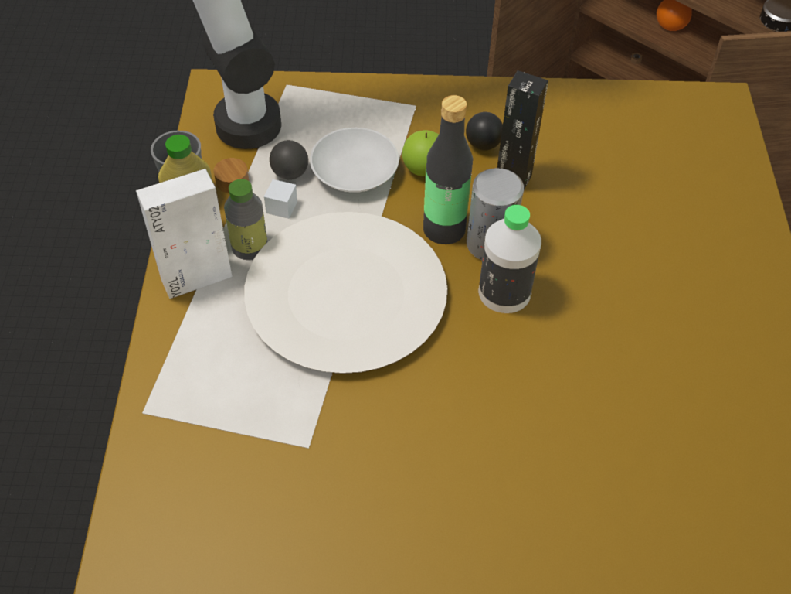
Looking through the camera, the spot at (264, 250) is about 1.34 meters away.
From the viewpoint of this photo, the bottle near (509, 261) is 1.22 meters away.
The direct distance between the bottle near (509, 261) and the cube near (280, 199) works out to 0.35 meters.
